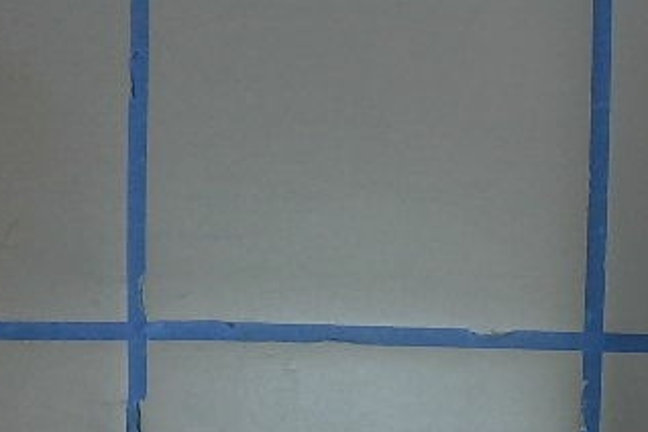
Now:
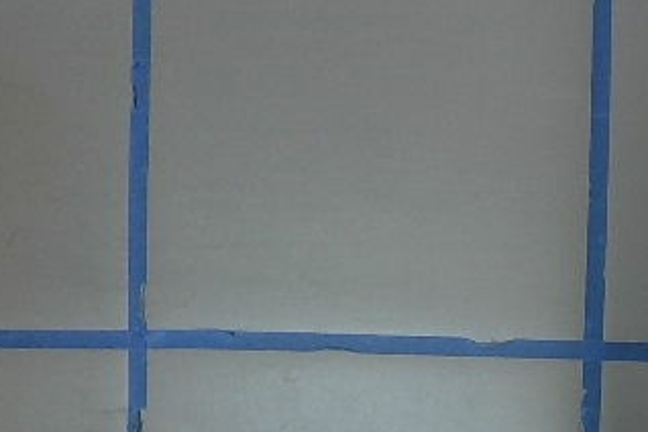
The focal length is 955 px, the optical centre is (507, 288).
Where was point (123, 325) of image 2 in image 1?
[122, 316]
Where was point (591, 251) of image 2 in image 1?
[592, 242]
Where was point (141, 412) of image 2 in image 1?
[140, 404]
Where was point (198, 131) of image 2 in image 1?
[197, 122]
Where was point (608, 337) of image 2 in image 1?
[608, 328]
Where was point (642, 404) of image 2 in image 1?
[643, 395]
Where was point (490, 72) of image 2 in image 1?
[489, 62]
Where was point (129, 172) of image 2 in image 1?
[128, 163]
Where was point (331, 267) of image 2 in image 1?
[330, 259]
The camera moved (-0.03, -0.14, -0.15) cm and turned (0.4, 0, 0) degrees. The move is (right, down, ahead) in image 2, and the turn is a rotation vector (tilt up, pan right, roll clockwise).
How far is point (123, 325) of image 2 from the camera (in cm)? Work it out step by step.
Same point in image 1: (122, 316)
Lens distortion: small
Without the rotation = (122, 316) rotated by (-0.4, 0, 0) degrees = (122, 323)
Disparity in y = 323 - 325 = -2 px, too small to triangulate
Depth by eye ≈ 50.2 cm
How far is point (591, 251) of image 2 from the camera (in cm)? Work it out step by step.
Same point in image 1: (592, 242)
Lens distortion: small
Without the rotation = (592, 242) rotated by (-0.4, 0, 0) degrees = (592, 249)
Disparity in y = 249 - 251 = -2 px, too small to triangulate
Depth by eye ≈ 48.8 cm
